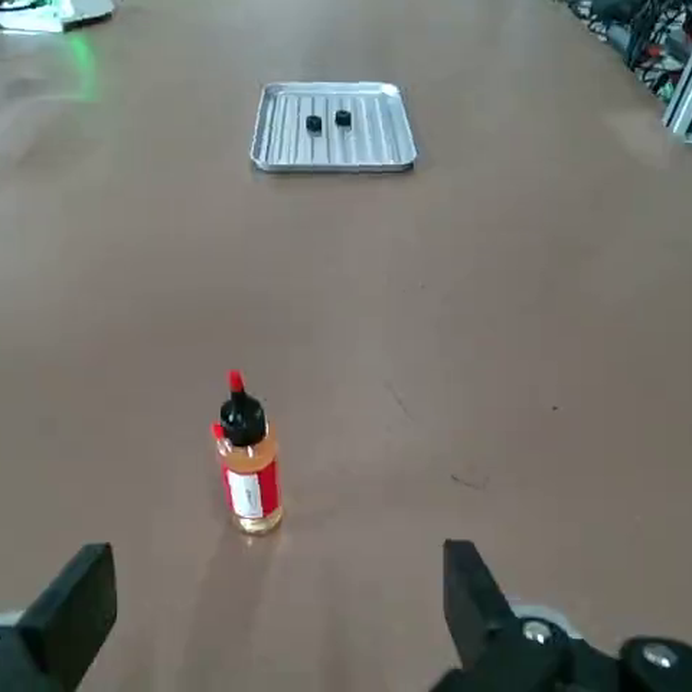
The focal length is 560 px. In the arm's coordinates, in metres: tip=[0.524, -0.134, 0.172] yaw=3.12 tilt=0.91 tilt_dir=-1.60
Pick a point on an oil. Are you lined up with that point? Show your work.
Oil: at (248, 467)
Where the gripper would land, going straight down: below the image
Gap right in the image: about -0.026 m
Gap up in the image: about 0.091 m
Image right, in the arm's axes = (cos(yaw), sin(yaw)) = (cos(3.12), sin(3.12)) = (-1.000, 0.022)
Image up, in the arm's axes = (-sin(yaw), cos(yaw)) = (-0.022, -1.000)
Move = gap right * image right + gap up * image up = -0.026 * (-1.000, 0.022) + 0.091 * (-0.022, -1.000) = (0.024, -0.092) m
Goal = tip + move = (0.524, -0.134) + (0.024, -0.092) = (0.548, -0.226) m
Length of the move = sqrt(0.024^2 + (-0.092)^2) = 0.095 m
Lined up (within 0.02 m)? 0.095 >= 0.02, so no
